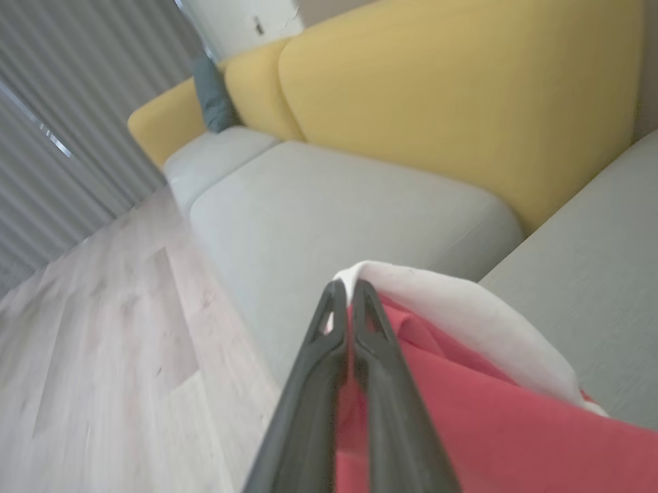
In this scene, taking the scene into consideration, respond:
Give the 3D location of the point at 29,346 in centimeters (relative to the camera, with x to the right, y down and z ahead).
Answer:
(-170.1, 57.1, 190.0)

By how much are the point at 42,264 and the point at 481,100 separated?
378.9cm

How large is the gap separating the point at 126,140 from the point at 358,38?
2936mm

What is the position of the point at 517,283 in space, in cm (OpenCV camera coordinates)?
(26.1, 5.1, 44.4)

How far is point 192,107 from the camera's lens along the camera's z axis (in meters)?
2.33

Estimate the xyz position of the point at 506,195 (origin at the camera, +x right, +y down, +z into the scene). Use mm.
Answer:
(375, -108, 688)

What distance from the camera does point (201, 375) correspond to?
1128 mm

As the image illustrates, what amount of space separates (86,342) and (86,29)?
2520 millimetres

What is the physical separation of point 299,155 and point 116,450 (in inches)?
45.35

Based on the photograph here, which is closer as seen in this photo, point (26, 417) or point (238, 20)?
point (26, 417)

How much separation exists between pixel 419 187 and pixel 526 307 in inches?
16.25

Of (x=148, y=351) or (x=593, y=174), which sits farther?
(x=148, y=351)

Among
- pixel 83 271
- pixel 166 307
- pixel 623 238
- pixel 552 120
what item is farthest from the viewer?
pixel 83 271

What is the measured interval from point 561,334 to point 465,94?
1.570 feet

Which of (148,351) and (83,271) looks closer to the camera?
(148,351)

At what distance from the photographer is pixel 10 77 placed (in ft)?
8.45

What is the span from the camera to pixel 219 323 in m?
1.30

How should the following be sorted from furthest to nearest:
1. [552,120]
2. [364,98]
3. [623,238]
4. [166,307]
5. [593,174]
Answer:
[166,307] > [364,98] > [593,174] > [552,120] > [623,238]

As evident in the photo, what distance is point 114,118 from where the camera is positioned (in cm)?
298.3

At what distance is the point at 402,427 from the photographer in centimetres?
5.6

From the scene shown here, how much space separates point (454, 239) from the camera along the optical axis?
60.9 centimetres

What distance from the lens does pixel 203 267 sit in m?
1.71

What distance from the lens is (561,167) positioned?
59.4 centimetres
